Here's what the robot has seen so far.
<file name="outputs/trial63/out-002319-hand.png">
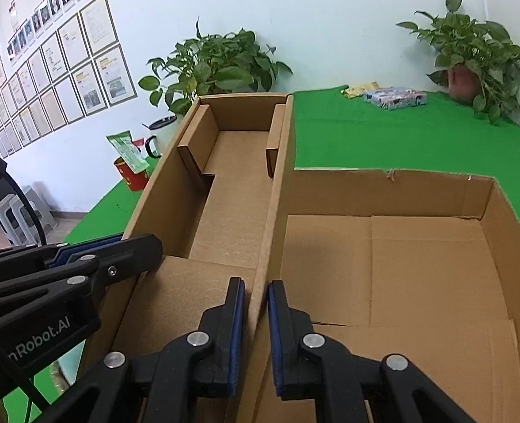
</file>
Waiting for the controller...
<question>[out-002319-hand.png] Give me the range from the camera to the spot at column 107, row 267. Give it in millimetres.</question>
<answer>111</answer>
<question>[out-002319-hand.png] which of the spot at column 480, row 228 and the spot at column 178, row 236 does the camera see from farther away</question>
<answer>spot at column 480, row 228</answer>
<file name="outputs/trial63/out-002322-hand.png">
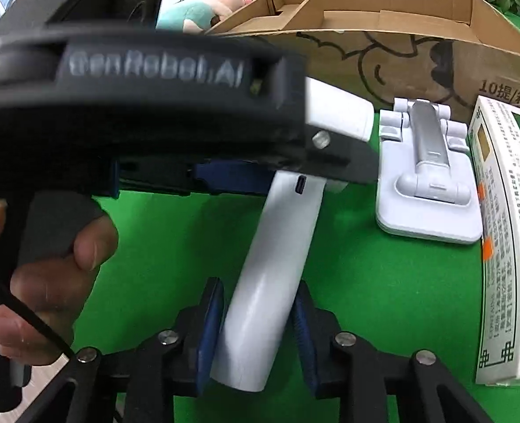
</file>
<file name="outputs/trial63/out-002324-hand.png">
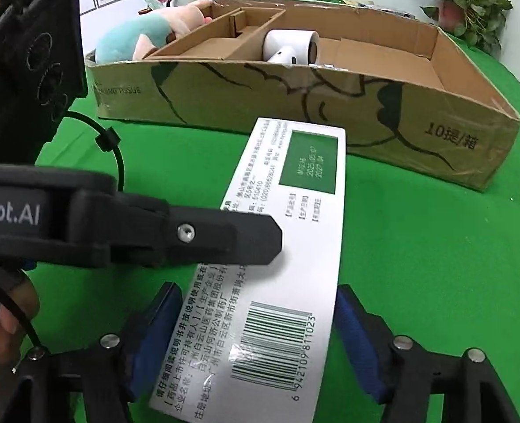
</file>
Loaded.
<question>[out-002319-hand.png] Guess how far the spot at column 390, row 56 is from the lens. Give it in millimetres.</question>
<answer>840</answer>
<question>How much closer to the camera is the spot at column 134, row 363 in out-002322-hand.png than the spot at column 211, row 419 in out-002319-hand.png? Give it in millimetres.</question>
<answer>38</answer>
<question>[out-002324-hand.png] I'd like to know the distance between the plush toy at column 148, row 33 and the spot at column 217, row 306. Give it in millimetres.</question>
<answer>270</answer>
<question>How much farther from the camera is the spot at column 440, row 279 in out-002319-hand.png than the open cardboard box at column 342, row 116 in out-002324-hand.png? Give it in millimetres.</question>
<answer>58</answer>
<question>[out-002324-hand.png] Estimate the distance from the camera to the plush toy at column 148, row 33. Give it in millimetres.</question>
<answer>220</answer>
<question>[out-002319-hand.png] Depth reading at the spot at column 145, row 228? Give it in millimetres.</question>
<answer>154</answer>
